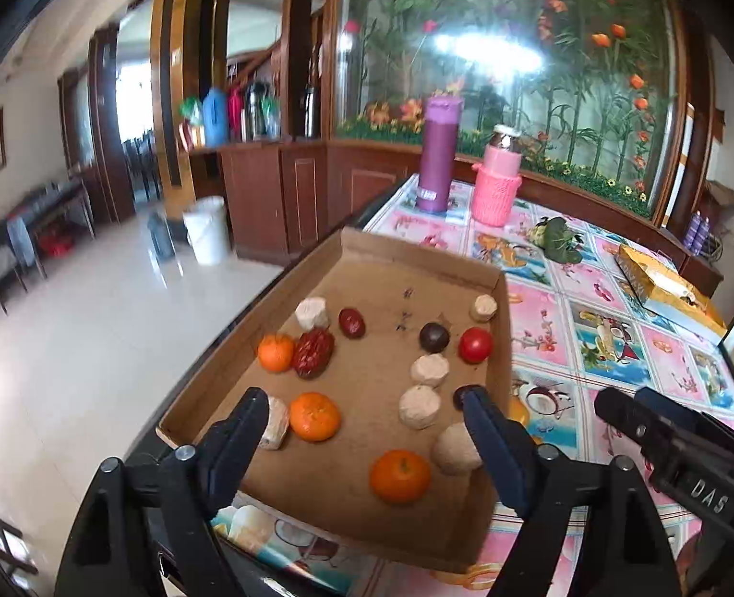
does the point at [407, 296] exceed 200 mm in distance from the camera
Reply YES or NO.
YES

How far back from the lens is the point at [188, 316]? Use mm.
1359 mm

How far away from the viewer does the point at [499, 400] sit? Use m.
0.189 m

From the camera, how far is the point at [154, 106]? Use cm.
134.2 cm

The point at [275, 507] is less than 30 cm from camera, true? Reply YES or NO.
YES

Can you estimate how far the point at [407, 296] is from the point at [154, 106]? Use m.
2.311 m

